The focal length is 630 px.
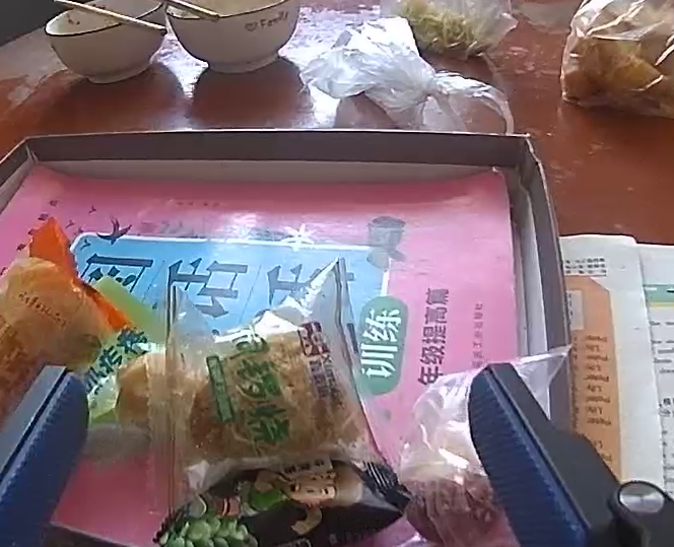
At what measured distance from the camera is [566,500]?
3.20 inches

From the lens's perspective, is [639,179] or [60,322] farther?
[639,179]

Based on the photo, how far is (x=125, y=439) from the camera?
0.687 ft

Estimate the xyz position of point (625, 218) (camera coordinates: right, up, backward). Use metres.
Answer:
(0.155, 0.026, -0.309)

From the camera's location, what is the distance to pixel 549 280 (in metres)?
0.238

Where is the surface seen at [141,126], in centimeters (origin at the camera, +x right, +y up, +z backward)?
(-14.4, 10.8, -43.7)

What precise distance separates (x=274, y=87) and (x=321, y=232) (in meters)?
0.208

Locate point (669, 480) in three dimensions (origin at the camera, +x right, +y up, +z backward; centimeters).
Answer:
(12.2, -7.8, -19.7)

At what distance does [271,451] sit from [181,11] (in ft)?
1.334

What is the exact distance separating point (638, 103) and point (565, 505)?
37.2 cm

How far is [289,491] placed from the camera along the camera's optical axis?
16.5cm

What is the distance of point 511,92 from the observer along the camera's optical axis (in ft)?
1.399

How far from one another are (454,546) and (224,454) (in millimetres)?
70

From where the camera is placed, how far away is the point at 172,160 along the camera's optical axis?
346 millimetres

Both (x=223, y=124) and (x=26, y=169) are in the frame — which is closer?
(x=26, y=169)

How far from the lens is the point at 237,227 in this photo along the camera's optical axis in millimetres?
312

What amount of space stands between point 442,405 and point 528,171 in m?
0.155

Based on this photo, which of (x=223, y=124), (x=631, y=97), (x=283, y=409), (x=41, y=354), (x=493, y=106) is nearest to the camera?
(x=283, y=409)

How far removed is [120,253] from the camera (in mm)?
305

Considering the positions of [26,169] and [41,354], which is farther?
[26,169]

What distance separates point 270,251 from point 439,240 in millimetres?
80

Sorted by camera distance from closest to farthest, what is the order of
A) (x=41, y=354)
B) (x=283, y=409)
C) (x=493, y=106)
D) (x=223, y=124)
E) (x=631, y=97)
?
1. (x=283, y=409)
2. (x=41, y=354)
3. (x=493, y=106)
4. (x=631, y=97)
5. (x=223, y=124)

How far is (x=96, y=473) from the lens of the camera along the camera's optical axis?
8.32 inches
